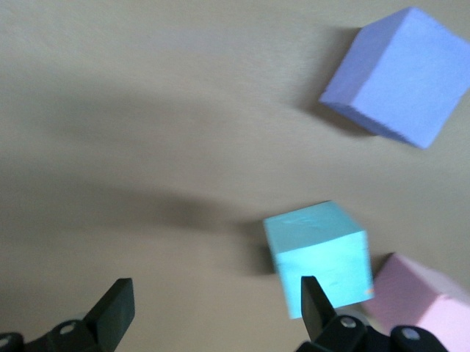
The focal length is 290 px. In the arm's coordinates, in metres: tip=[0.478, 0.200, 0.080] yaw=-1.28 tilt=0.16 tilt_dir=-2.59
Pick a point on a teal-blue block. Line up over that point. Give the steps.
Teal-blue block: at (317, 241)
Going straight down, the gripper lands at: (218, 220)
Offset right in the picture ~ 0.068 m
Offset up in the picture ~ 0.005 m, ignoring height (the point only appears below the landing spot because of the viewpoint)
Picture right, in the arm's axes = (cos(yaw), sin(yaw)) = (cos(-1.28), sin(-1.28)) = (0.287, -0.958)
Picture up, in the arm's axes = (-sin(yaw), cos(yaw)) = (0.958, 0.287)
Move = offset right * picture right + offset up * picture up = 0.068 * (0.287, -0.958) + 0.005 * (0.958, 0.287) = (0.024, -0.064) m
Goal = tip + move = (0.478, 0.200) + (0.024, -0.064) = (0.502, 0.136) m
Distance to move = sqrt(0.024**2 + (-0.064)**2) = 0.068 m
Lined up before the move (within 0.02 m)? 0.068 >= 0.02, so no
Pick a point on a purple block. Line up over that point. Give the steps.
Purple block: at (400, 81)
Going straight down, the gripper lands at: (218, 220)
Offset right in the picture ~ 0.111 m
Offset up in the picture ~ 0.111 m
Picture right, in the arm's axes = (cos(yaw), sin(yaw)) = (cos(-1.28), sin(-1.28)) = (0.287, -0.958)
Picture up, in the arm's axes = (-sin(yaw), cos(yaw)) = (0.958, 0.287)
Move = offset right * picture right + offset up * picture up = 0.111 * (0.287, -0.958) + 0.111 * (0.958, 0.287) = (0.138, -0.074) m
Goal = tip + move = (0.478, 0.200) + (0.138, -0.074) = (0.616, 0.126) m
Distance to move = sqrt(0.138**2 + (-0.074)**2) = 0.157 m
Lined up before the move (within 0.02 m)? 0.157 >= 0.02, so no
